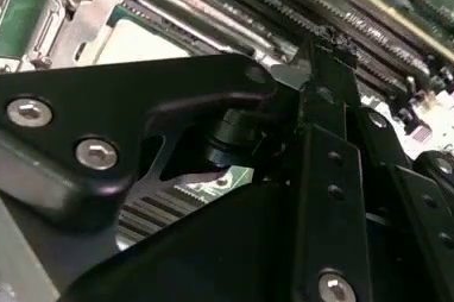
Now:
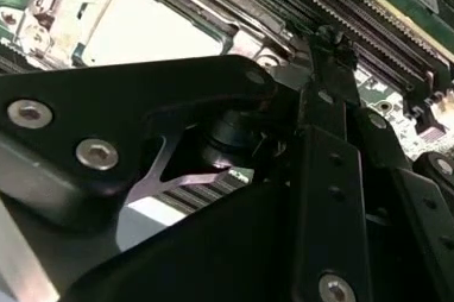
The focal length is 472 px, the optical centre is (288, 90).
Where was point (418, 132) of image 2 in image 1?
[408, 133]
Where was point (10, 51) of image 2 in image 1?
hidden
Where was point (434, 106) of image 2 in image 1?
[418, 106]
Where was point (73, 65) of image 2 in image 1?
hidden
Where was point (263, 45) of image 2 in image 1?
hidden
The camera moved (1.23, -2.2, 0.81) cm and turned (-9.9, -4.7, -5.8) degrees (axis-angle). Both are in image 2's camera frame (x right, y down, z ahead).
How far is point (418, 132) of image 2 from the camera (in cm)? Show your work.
Same point in image 1: (408, 133)
Lens distortion: small
With the camera's turn undone = (408, 133) rotated by (9.9, 4.7, 5.8) degrees = (449, 66)
Shift in y = 66 - 132 = -66 px
Pixels from centre = 66 - 90 = -24 px
Depth = (focal length × move down - pixels from centre × move ahead) / shift = (472 × (-2.2) - (-24) × 0.81) / (-66) = (-1038.4 - (-19.44)) / (-66) = -1018.96 / (-66) = 15.4 cm
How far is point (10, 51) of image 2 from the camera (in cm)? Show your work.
Same point in image 1: hidden, so can't triangulate
Depth ≈ 18.0 cm
